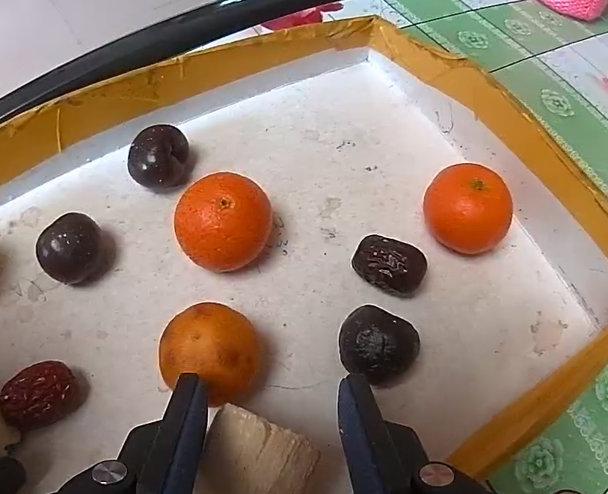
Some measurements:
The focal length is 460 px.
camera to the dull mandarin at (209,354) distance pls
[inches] 5.0 in from the camera.
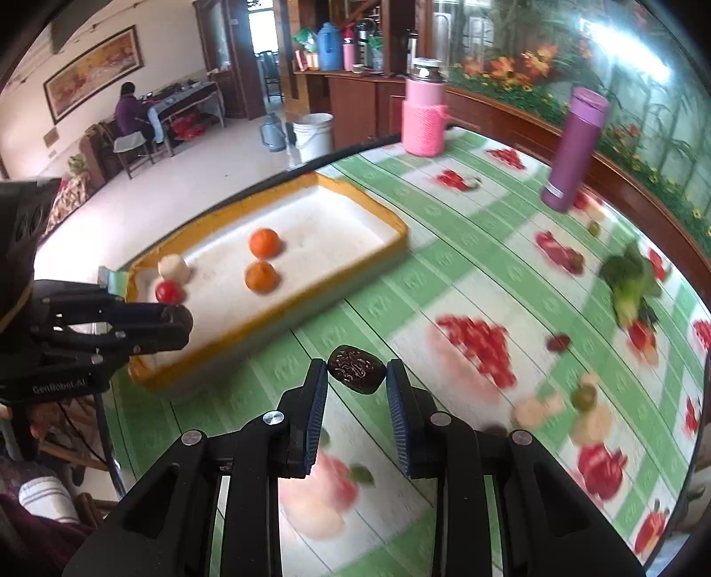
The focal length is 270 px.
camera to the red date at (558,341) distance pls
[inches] 8.1 in from the camera.
